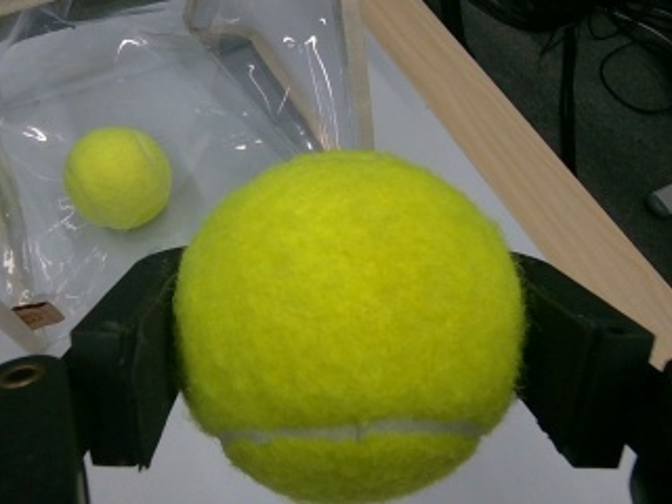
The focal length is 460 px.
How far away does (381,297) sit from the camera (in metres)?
0.068

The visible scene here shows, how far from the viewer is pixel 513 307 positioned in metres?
0.080

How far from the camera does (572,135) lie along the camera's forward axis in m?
1.309

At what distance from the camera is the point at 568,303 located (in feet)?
0.263

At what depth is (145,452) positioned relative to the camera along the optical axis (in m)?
0.070

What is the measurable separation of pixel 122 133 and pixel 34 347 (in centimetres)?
14.1

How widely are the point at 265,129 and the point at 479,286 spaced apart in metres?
0.323

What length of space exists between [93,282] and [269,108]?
197 millimetres

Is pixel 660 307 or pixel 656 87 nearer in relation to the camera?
pixel 660 307

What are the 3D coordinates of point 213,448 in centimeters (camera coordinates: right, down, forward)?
(-7.4, 11.7, 26.7)

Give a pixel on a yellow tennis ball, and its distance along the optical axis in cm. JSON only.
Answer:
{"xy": [349, 324], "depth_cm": 6.7}

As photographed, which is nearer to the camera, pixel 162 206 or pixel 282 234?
pixel 282 234

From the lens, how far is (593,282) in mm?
386

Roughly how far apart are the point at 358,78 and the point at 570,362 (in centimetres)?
22.9

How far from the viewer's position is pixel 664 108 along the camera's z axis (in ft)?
4.684

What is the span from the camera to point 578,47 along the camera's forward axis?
58.41 inches

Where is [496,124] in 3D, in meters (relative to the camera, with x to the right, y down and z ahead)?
(0.150, -0.120, 0.441)

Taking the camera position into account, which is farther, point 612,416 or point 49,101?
point 49,101
